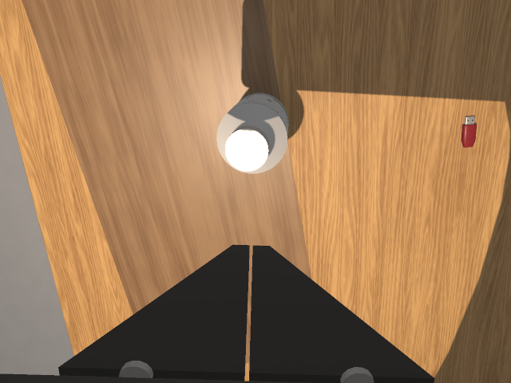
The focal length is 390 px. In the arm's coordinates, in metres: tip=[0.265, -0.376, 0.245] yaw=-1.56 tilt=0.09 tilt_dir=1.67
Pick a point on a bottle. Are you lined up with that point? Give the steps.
Bottle: pixel (254, 133)
Spot straight below the gripper: (273, 144)
Error right in the image: about -0.013 m
Error up in the image: about 0.011 m
Image right, in the arm's axes = (cos(yaw), sin(yaw)) = (cos(-1.56), sin(-1.56)) = (0.011, -1.000)
Image up, in the arm's axes = (-sin(yaw), cos(yaw)) = (1.000, 0.011)
Move = error right * image right + error up * image up = -0.013 * (0.011, -1.000) + 0.011 * (1.000, 0.011) = (0.011, 0.013) m
Target = tip + move = (0.265, -0.376) + (0.011, 0.013) = (0.276, -0.363) m
Length of the move = sqrt(0.011^2 + 0.013^2) = 0.017 m
Lined up (within 0.02 m)? 0.017 < 0.02, so yes
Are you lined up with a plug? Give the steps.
Plug: pixel (469, 132)
Spot straight below the gripper: (273, 144)
Error right in the image: about 0.174 m
Error up in the image: about 0.000 m
Image right, in the arm's axes = (cos(yaw), sin(yaw)) = (cos(-1.56), sin(-1.56)) = (0.011, -1.000)
Image up, in the arm's axes = (-sin(yaw), cos(yaw)) = (1.000, 0.011)
Move = error right * image right + error up * image up = 0.174 * (0.011, -1.000) + 0.000 * (1.000, 0.011) = (0.002, -0.174) m
Target = tip + move = (0.265, -0.376) + (0.002, -0.174) = (0.267, -0.550) m
Length of the move = sqrt(0.002^2 + (-0.174)^2) = 0.174 m
Lined up (within 0.02 m)? 0.174 >= 0.02, so no
